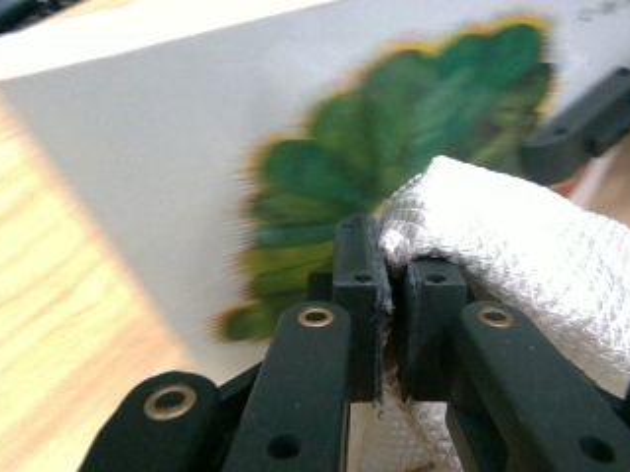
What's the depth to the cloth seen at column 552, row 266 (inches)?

3.6in.

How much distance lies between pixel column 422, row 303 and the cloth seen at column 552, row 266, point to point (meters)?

0.036m.

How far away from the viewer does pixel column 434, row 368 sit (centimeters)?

8.1cm.

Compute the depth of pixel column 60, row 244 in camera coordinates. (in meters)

0.223m.

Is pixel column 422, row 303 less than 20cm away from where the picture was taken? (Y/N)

Y.

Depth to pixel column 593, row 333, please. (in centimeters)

8.9cm.

